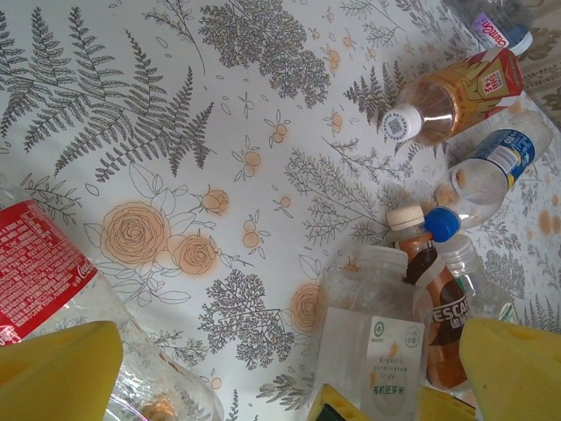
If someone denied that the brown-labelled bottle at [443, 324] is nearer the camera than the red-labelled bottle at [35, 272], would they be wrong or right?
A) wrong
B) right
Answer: B
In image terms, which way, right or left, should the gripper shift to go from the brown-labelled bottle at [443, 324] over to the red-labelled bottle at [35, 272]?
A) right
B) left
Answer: B
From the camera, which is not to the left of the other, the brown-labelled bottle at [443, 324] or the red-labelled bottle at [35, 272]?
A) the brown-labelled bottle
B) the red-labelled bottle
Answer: A
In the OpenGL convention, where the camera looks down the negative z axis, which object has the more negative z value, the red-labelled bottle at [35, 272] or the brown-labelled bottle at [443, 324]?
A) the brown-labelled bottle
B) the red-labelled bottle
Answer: A
